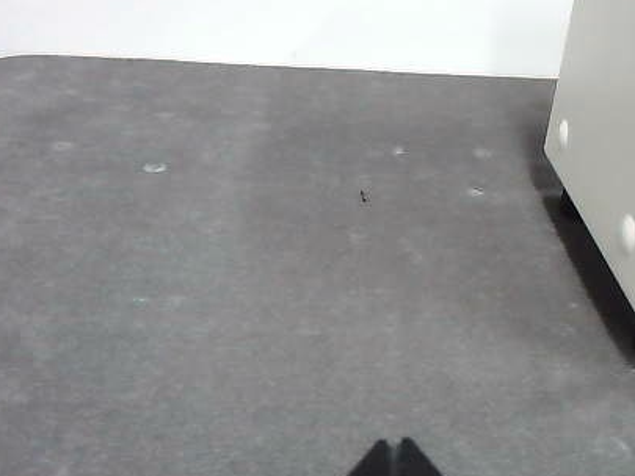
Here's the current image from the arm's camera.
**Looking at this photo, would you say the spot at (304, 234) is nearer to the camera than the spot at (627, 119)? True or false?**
false

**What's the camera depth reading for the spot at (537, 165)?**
about 53.2 centimeters

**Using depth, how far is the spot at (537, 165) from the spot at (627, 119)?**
about 20.4 centimeters

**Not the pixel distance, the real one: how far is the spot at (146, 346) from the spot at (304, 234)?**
about 13.0 centimeters

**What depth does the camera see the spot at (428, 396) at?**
about 30.6 centimeters

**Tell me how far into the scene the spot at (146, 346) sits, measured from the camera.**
about 33.9 centimeters

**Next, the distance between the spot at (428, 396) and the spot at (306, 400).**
about 5.4 centimeters

